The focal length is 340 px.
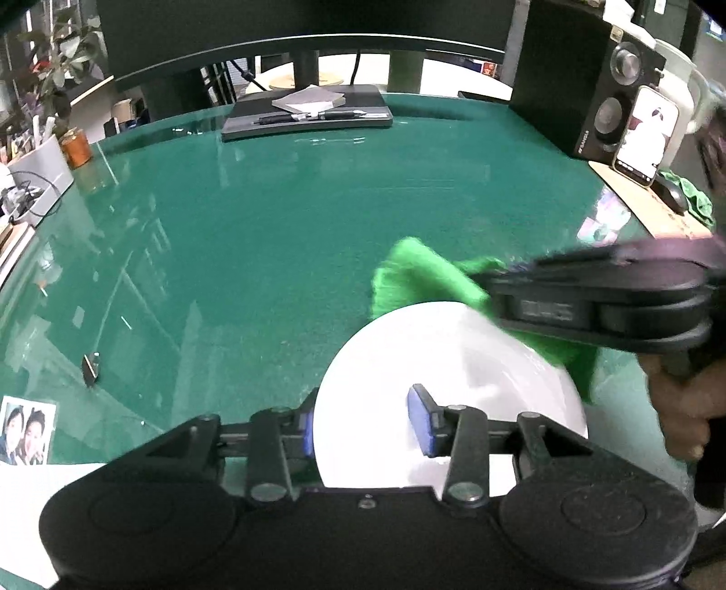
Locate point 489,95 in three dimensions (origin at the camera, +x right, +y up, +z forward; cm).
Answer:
(32.9, 58.1, 72.1)

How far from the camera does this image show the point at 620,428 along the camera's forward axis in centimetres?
16.9

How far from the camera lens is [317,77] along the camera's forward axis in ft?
1.433

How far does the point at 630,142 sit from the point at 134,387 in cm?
66.9

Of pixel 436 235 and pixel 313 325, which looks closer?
pixel 313 325

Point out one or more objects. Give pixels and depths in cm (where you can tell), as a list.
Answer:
- mouse (671, 193)
- small clip (91, 368): 17.8 cm
- phone (646, 132)
- white bowl (408, 358): 15.0 cm
- speaker (585, 91): 32.6 cm
- green glass-topped desk (272, 226)

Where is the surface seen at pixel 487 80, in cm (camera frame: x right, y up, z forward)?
(40.4, 77.7, 87.7)

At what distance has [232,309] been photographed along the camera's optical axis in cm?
21.8

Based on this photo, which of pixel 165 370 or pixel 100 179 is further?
pixel 100 179

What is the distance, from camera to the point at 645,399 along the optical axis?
0.598ft

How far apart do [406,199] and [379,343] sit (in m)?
0.201

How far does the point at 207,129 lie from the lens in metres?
0.414

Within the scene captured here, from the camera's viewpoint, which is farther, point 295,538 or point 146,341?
point 146,341

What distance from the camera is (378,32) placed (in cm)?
31.8

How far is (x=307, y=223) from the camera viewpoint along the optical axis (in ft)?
0.899

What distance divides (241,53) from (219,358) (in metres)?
0.389

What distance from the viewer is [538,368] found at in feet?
0.468

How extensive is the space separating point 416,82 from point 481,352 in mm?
694
